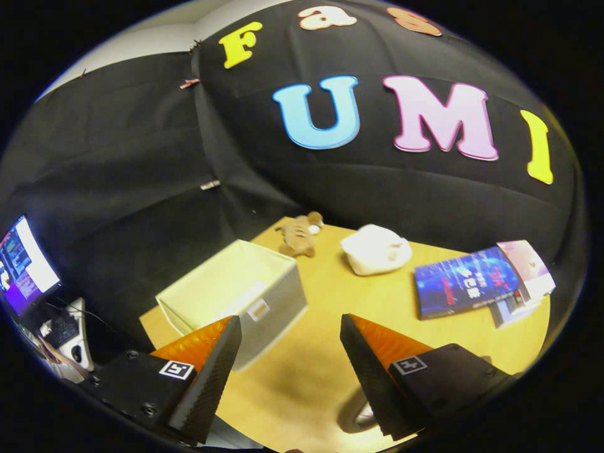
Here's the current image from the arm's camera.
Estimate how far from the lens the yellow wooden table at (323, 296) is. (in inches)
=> 19.2
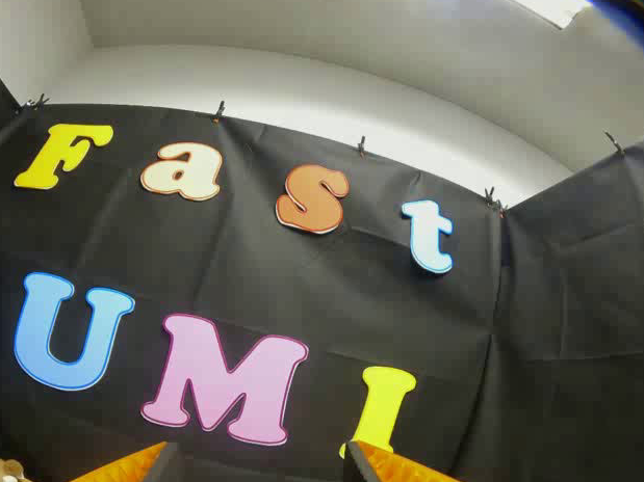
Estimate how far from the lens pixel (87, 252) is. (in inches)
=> 29.5
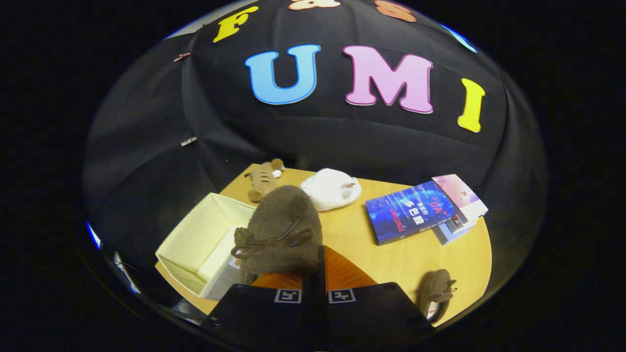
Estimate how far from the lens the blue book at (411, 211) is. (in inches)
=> 15.7
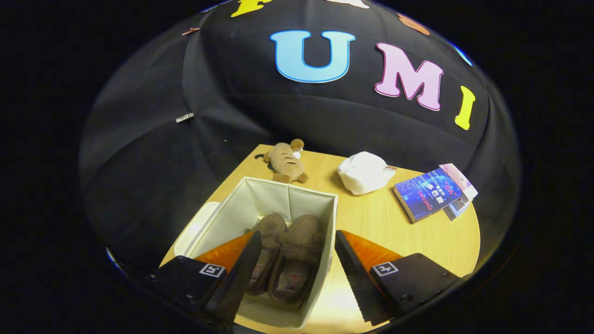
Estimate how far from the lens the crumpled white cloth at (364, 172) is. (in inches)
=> 15.9
